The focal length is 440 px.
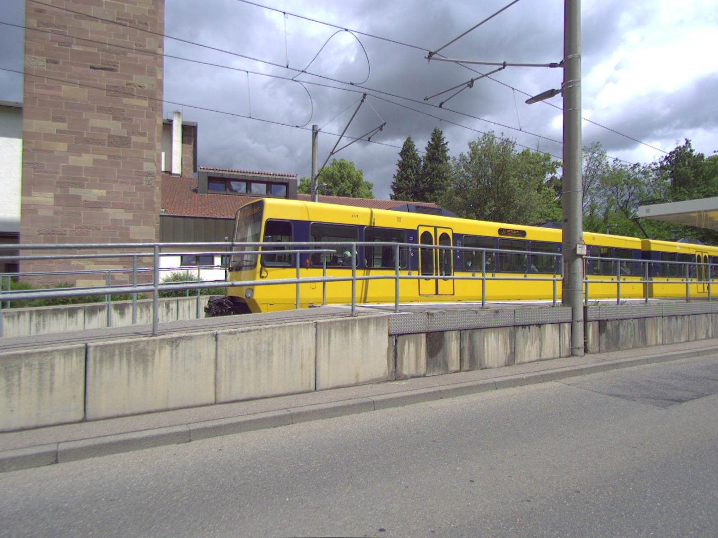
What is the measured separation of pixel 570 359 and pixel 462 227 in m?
7.44

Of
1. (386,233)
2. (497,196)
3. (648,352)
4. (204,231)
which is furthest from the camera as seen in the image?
(497,196)

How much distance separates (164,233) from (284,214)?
542 inches

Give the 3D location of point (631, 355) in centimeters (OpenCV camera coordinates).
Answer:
(483, 148, 812)

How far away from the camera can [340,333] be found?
5.43 m

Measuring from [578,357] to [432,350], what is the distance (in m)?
3.16

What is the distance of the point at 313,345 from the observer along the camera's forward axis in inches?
205

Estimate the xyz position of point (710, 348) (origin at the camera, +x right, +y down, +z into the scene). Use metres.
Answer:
(7.46, 1.63, 9.81)

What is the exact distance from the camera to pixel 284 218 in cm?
1105

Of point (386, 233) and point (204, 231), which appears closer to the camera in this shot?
point (386, 233)

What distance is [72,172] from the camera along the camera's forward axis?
58.8 feet

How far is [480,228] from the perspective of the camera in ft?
49.2

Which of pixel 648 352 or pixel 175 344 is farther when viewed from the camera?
pixel 648 352

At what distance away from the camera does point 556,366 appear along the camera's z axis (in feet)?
22.8

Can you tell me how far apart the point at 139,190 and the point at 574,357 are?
705 inches

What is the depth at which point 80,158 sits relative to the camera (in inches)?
710

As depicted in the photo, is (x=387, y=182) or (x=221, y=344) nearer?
(x=221, y=344)

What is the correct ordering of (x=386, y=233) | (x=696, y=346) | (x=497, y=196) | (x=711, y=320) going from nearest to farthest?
(x=696, y=346), (x=711, y=320), (x=386, y=233), (x=497, y=196)

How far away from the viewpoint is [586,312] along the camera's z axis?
8.35 m

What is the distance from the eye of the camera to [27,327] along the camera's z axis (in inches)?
421

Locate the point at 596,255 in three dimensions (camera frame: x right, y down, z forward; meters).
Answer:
(4.57, -0.25, 8.80)

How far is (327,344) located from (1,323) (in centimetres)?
986

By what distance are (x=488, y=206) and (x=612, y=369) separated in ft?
75.3
